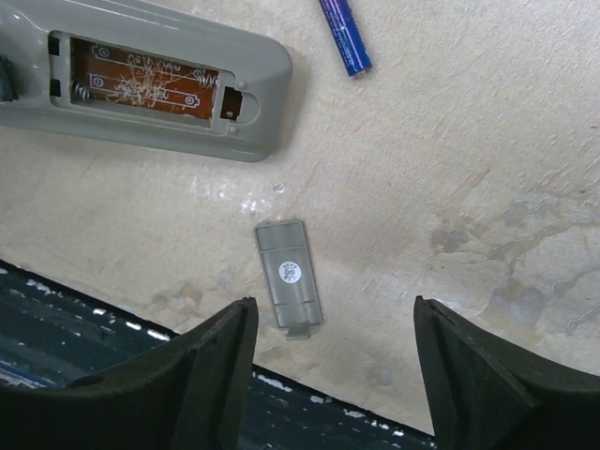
The straight-line distance between the gripper tips and the little purple stick battery @ (352, 53) is 9.5 cm.
